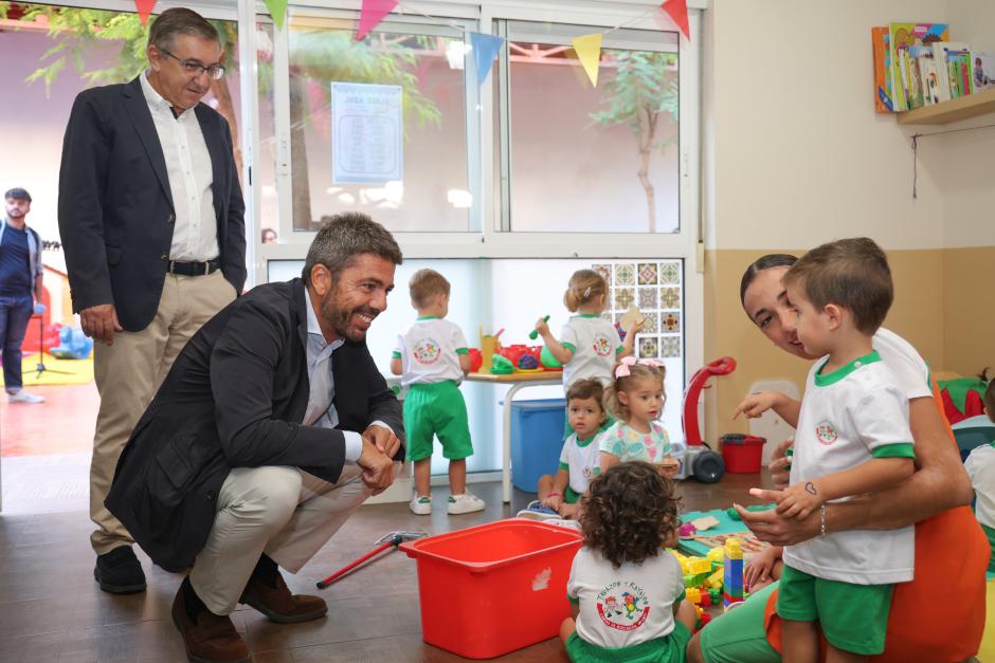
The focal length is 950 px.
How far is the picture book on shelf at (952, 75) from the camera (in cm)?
519.5
